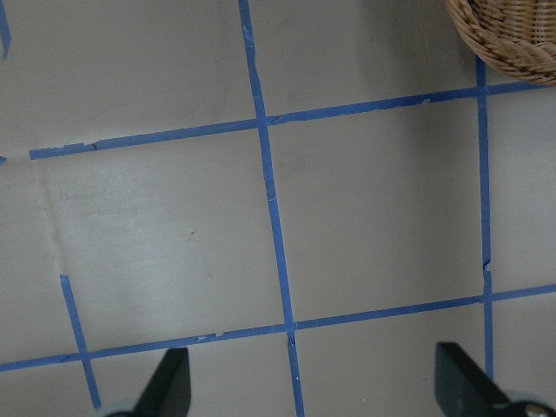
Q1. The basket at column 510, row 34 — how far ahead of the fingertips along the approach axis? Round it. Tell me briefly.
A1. About 27 centimeters, forward only.

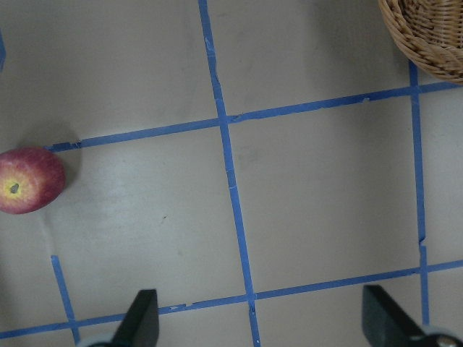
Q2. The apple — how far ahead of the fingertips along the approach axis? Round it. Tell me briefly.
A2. About 20 centimeters, forward only.

